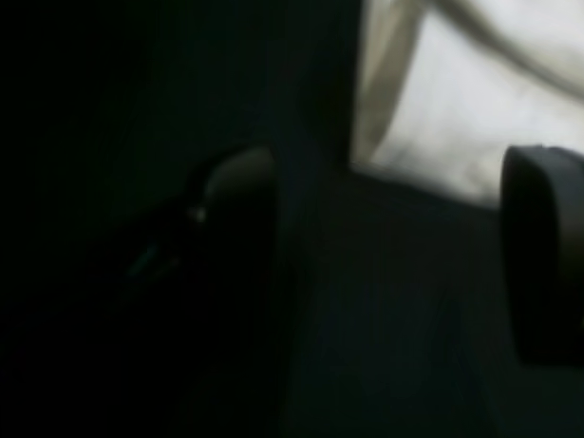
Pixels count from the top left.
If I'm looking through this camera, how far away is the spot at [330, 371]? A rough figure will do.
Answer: 187 mm.
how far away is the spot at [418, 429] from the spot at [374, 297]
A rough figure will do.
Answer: 51 mm.
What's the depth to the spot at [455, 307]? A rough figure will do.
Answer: 192 mm.
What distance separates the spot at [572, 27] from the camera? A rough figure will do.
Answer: 206 mm.
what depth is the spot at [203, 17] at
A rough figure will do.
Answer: 196 mm.
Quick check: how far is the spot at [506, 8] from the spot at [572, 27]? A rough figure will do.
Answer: 33 mm.
